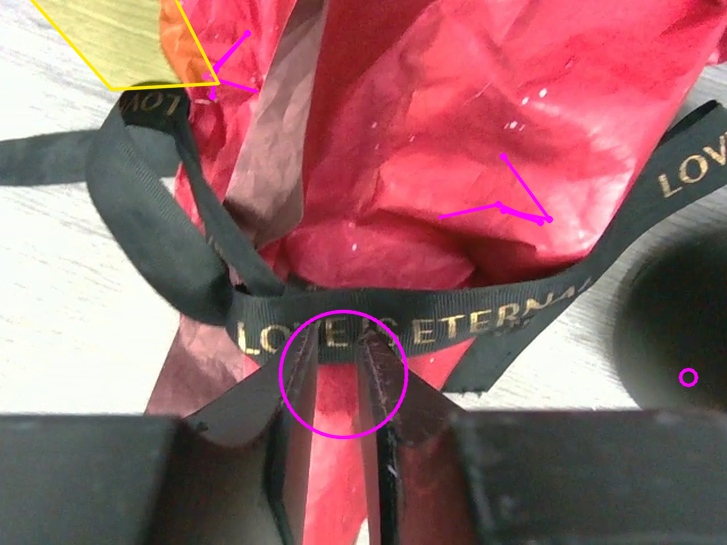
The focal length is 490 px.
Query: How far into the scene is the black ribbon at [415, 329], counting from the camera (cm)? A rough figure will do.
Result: 15 cm
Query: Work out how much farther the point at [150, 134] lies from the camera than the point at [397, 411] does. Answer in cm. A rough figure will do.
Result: 11 cm
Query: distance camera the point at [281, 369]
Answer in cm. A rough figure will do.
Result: 10 cm
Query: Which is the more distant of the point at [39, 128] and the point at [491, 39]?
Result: the point at [39, 128]
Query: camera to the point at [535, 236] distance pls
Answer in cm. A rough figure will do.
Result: 14 cm
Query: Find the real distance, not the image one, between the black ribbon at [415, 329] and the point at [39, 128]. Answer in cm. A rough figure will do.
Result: 21 cm
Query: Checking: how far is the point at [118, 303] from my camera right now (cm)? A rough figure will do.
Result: 25 cm
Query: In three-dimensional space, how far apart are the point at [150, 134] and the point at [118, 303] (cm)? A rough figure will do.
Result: 10 cm
